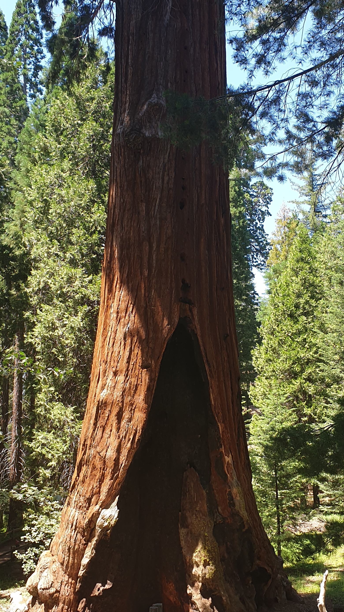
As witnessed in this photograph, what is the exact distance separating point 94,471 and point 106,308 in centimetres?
190

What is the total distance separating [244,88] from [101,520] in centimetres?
499

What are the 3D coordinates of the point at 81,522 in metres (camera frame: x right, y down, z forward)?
(-0.98, 2.36, 5.98)

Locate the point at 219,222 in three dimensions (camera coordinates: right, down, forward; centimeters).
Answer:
(62, -108, 712)

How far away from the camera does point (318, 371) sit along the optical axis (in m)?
17.3

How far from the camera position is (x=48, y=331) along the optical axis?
13.3 meters

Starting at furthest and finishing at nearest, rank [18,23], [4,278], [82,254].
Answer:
[18,23] > [4,278] > [82,254]

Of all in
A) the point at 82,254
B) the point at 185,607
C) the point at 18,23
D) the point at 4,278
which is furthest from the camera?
the point at 18,23

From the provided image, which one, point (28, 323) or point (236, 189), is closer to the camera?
point (28, 323)

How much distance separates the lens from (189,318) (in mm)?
6487

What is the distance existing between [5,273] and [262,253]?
69.7 feet

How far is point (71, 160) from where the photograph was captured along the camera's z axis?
1467 cm

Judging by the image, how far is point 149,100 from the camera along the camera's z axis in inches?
267

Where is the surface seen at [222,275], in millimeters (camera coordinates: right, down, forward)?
(637, -392, 6992)

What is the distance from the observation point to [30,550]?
11689 millimetres

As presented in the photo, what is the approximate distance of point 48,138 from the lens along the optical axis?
1589 centimetres

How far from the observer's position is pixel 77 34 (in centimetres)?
818

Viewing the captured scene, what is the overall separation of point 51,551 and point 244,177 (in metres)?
5.26

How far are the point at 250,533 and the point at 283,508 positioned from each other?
7.99 meters

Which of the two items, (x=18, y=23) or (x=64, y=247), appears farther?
(x=18, y=23)

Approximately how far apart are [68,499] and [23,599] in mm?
1425

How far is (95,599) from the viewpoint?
5.83 metres
